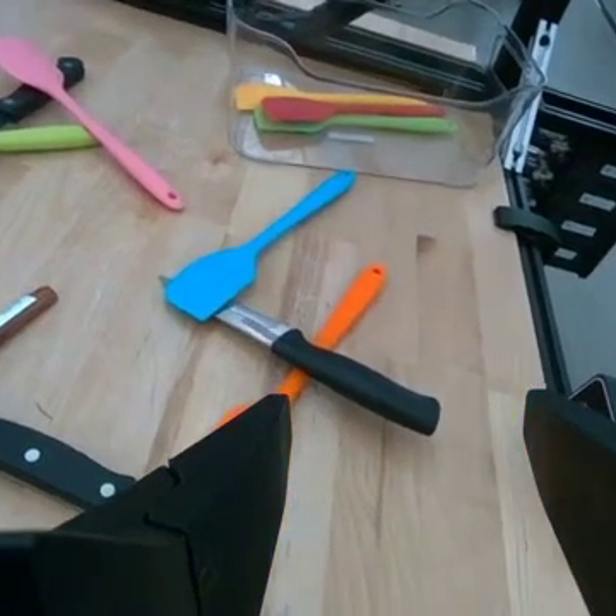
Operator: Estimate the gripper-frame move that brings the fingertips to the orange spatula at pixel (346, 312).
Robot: left by 1.5 centimetres, down by 6.5 centimetres and forward by 23.7 centimetres
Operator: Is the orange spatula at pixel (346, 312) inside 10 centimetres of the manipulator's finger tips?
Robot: no
